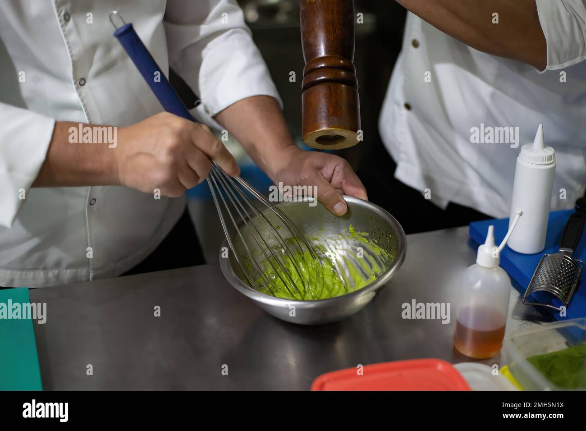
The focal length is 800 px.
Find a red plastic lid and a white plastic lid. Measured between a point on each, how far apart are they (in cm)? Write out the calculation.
Red plastic lid: at (396, 378), depth ≈ 91.4 cm
White plastic lid: at (483, 378), depth ≈ 92.1 cm
Difference across the image ≈ 10.2 cm
Depth difference = 92.1 − 91.4 = 0.7 cm
Straight-line distance = √(difference across the image² + depth difference²) = √(10.2² + 0.7²) = 10.2 cm
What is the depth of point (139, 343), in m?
1.009
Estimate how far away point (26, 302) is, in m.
1.049
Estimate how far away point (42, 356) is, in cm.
99.4
